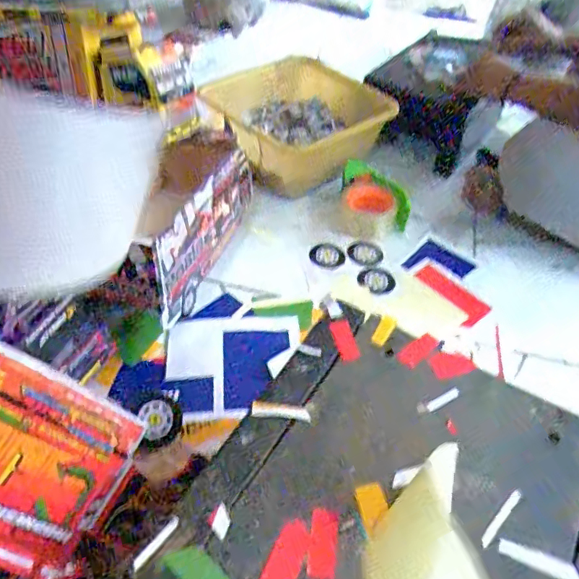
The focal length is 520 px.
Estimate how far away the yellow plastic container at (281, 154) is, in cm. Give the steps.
Edge pixels: (259, 184), (386, 95)
True span ≈ 29.1 cm
Apparent span = √((386 − 259)² + (184 − 95)²) = 155 px
Depth = focal length × true span / apparent span = 520 × 29.1 / 155 = 97.6 cm
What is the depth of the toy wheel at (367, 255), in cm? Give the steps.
Edge pixels: (346, 249), (383, 257)
True span ≈ 5.9 cm
Apparent span = √((383 − 346)² + (257 − 249)²) = 38 px
Depth = focal length × true span / apparent span = 520 × 5.9 / 38 = 80.7 cm
